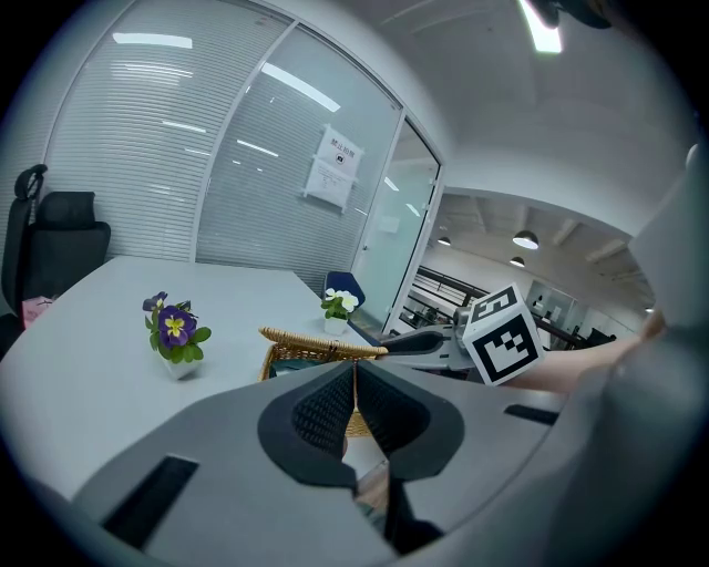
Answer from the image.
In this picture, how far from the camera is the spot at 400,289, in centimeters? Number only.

210.2

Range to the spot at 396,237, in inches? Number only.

80.5

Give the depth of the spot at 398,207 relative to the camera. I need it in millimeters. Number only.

1897

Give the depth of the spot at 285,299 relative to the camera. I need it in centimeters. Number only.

65.1

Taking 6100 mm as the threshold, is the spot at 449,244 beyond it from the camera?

No

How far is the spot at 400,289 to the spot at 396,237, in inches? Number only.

26.3

